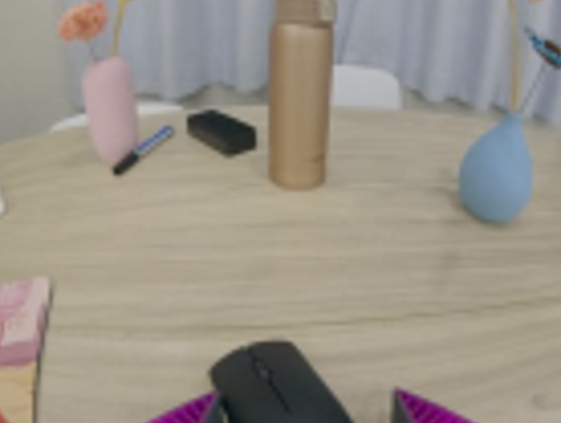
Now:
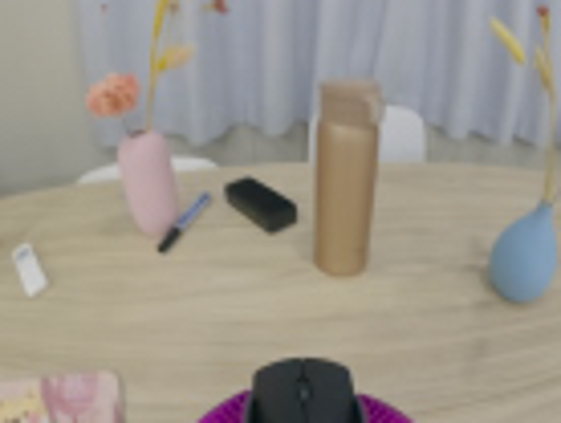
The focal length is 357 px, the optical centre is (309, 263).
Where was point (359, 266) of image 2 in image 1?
[317, 180]
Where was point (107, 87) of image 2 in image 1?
[77, 11]
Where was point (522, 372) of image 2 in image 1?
[501, 287]
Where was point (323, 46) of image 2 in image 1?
hidden
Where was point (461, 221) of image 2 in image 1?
[430, 154]
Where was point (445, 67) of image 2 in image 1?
[421, 31]
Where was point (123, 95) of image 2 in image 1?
[92, 18]
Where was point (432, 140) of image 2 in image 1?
[409, 102]
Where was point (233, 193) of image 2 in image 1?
[195, 124]
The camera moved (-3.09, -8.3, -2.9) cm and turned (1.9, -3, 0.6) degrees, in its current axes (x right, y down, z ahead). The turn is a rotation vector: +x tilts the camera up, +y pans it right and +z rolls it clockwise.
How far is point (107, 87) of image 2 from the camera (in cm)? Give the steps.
Match in image 1: (77, 11)
Lens distortion: too large to triangulate
Estimated depth ≈ 30.3 cm
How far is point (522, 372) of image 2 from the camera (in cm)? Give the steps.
Match in image 1: (501, 287)
Lens distortion: too large to triangulate
Estimated depth ≈ 30.9 cm
